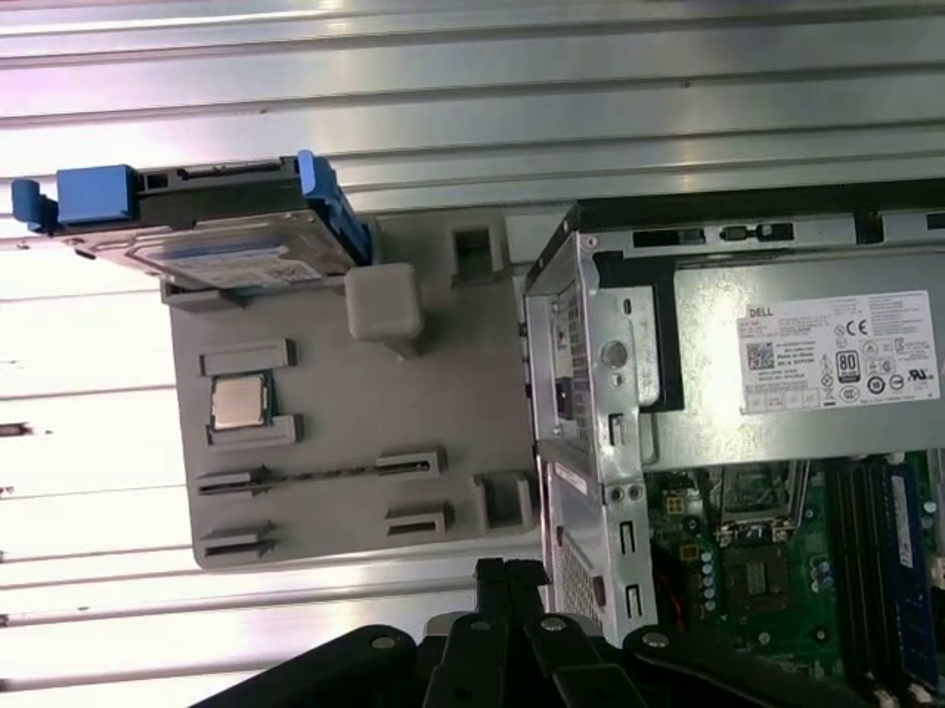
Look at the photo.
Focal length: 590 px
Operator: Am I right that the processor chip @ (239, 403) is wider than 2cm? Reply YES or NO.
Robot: YES.
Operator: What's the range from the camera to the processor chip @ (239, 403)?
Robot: 357mm.
